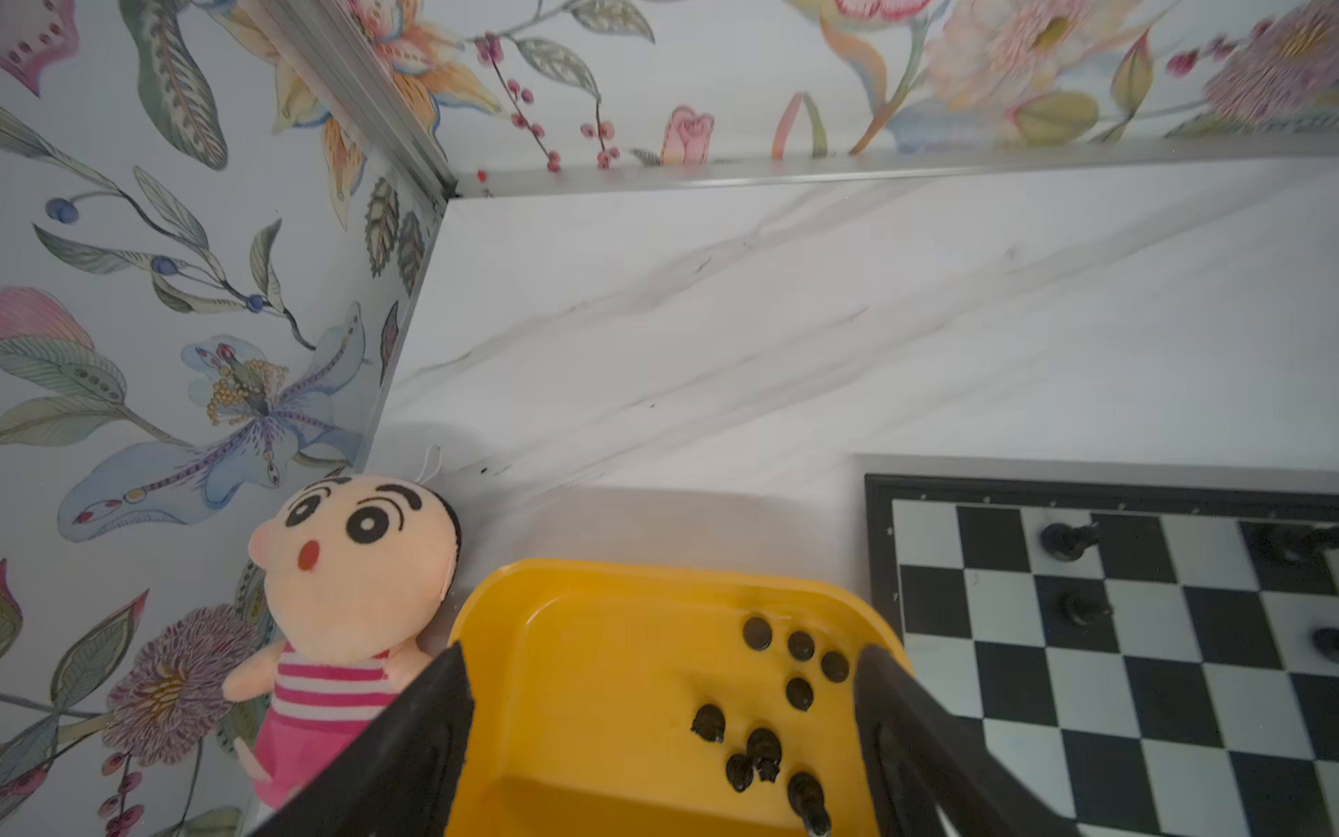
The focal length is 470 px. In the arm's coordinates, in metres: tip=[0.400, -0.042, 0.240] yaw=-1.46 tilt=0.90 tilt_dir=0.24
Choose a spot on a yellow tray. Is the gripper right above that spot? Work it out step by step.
Yellow tray: at (651, 578)
Spot straight below the gripper: (714, 648)
Error right in the image ≈ -0.031 m
Error up in the image ≈ 0.035 m
Image right, in the arm's axes = (cos(yaw), sin(yaw)) = (cos(-1.46), sin(-1.46)) = (0.111, -0.994)
Image up, in the arm's axes = (-sin(yaw), cos(yaw)) = (0.994, 0.111)
Move = error right × image right + error up × image up = -0.031 × (0.111, -0.994) + 0.035 × (0.994, 0.111) = (0.031, 0.035) m
Goal = tip + move = (0.400, -0.042) + (0.031, 0.035) = (0.431, -0.007) m
Length of the move = √(0.031² + 0.035²) = 0.047 m
Lined up (within 0.02 m)? 0.047 ≥ 0.02, so no
